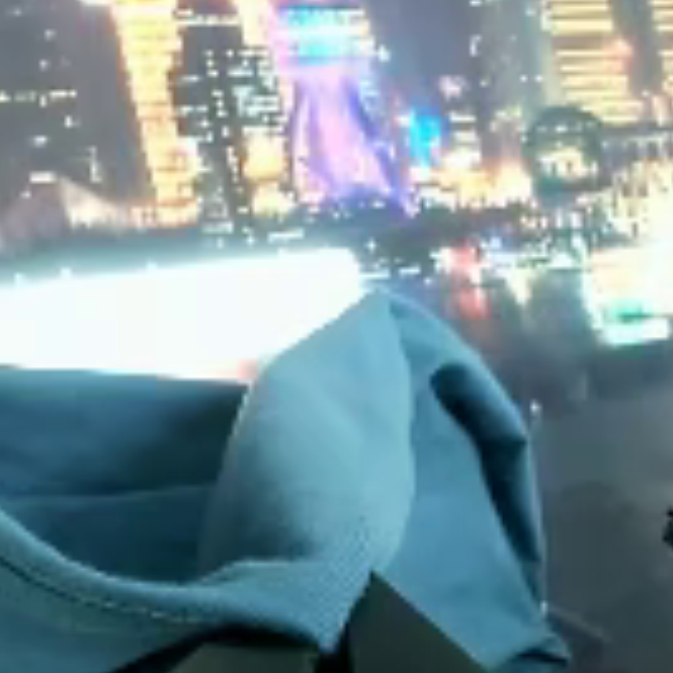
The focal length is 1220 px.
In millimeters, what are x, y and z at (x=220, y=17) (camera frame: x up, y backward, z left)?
(147, -571, 54)

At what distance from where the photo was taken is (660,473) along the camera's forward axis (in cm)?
63.2

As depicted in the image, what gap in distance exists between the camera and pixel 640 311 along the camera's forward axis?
64.6 centimetres

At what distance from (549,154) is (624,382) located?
0.409 feet

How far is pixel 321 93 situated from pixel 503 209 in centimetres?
11.0

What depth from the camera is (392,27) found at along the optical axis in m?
0.613

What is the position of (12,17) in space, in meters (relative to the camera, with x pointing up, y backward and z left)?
(0.136, -0.526, 0.138)

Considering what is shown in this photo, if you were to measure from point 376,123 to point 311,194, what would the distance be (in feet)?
0.177

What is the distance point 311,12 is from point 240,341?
0.553 ft

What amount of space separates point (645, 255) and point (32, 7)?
1.097 ft

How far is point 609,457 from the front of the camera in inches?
24.41

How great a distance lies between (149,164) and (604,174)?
0.827 ft

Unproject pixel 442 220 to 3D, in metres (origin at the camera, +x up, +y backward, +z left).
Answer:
(0.057, -0.602, -0.052)

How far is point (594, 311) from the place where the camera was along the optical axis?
0.632 metres

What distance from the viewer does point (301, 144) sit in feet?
1.888

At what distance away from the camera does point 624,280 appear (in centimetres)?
64.5

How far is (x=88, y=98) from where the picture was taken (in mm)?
533

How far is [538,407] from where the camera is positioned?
1.988 feet
